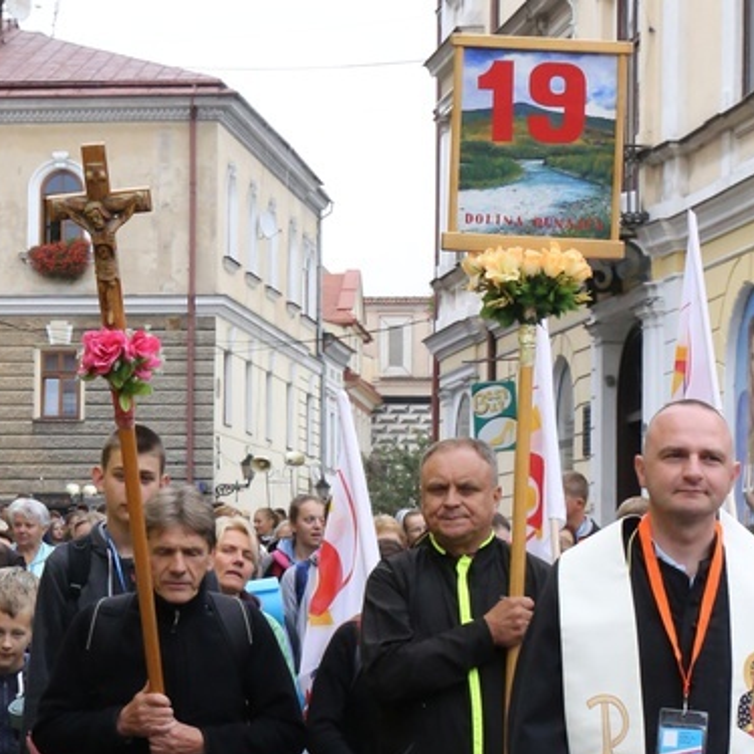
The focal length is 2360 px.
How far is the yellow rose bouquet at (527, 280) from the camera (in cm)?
694.9
